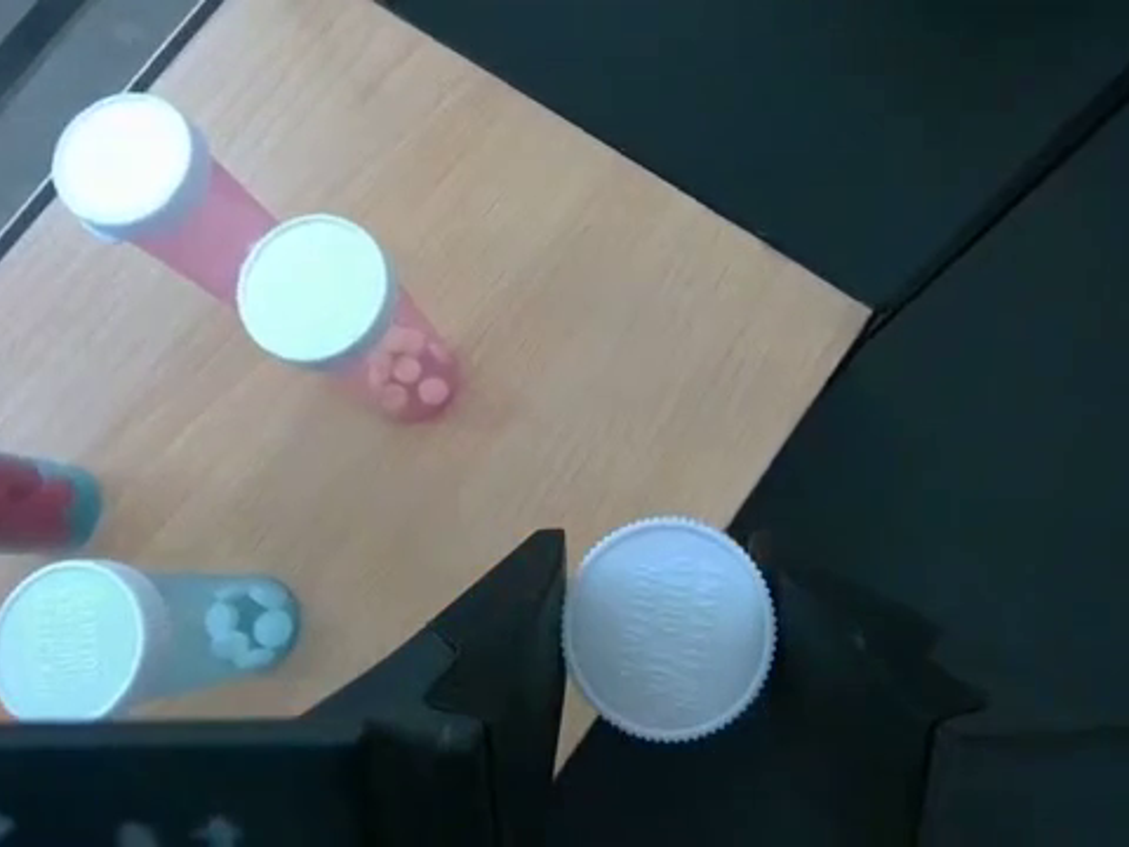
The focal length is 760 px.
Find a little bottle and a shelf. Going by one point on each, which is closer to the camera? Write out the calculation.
Little bottle: at (669, 631), depth ≈ 9.1 cm
Shelf: at (513, 307), depth ≈ 18.9 cm
Compare the depths: 9.1 < 18.9
Closer: little bottle
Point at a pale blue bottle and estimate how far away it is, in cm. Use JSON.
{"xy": [102, 638], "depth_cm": 11.9}
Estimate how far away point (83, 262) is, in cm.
19.8
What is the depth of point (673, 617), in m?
0.091
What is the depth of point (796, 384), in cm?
18.2
